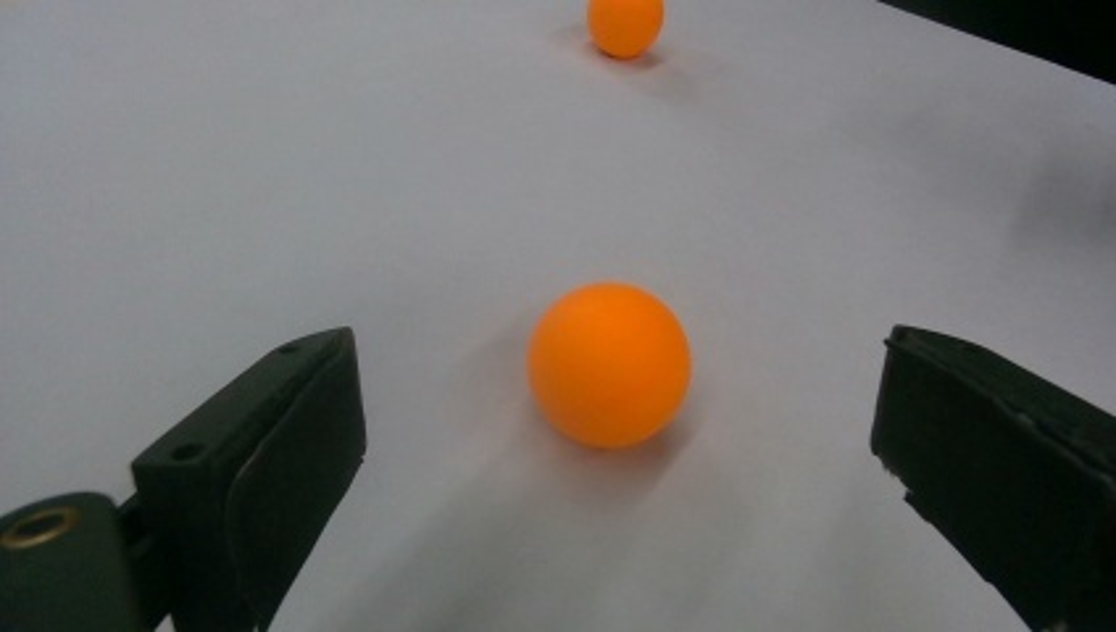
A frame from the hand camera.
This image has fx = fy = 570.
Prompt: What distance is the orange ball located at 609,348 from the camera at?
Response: 12.5 centimetres

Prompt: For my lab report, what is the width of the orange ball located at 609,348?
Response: 3.7 centimetres

